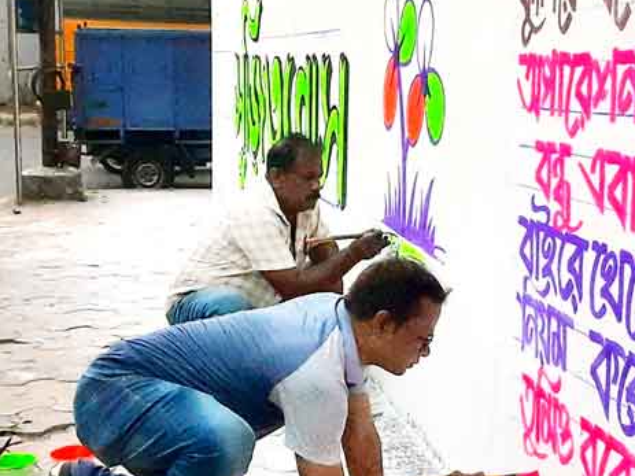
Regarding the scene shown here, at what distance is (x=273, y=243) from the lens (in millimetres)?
3864

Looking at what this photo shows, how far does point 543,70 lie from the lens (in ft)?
9.07

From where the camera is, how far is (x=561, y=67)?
266 cm

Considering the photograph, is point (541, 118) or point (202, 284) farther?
point (202, 284)

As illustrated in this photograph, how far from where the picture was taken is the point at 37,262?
7.79 m

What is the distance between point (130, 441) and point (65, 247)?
230 inches

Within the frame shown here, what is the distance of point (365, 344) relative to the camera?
259cm

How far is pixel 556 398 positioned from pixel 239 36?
518 cm

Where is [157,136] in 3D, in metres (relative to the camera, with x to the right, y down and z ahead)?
(-1.94, -1.23, 13.00)

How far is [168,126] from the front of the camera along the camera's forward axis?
12.8m

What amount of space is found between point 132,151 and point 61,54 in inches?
59.9

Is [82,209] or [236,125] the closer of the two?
[236,125]

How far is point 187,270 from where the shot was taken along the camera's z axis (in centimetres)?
400

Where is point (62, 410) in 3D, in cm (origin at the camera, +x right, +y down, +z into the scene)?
(-106, 72, 454)

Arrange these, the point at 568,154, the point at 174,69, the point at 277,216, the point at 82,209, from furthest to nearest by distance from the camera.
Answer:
1. the point at 174,69
2. the point at 82,209
3. the point at 277,216
4. the point at 568,154

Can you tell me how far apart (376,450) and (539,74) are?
1.08 metres

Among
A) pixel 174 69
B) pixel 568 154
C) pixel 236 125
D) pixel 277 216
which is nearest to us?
pixel 568 154

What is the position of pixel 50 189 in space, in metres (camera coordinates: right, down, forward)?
(-2.73, -0.49, 11.01)

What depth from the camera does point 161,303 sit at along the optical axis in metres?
6.49

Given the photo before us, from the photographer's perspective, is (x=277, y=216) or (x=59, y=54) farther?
(x=59, y=54)

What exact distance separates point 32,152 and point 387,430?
43.3 ft

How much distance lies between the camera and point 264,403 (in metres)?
2.82

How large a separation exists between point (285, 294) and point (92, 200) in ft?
25.4
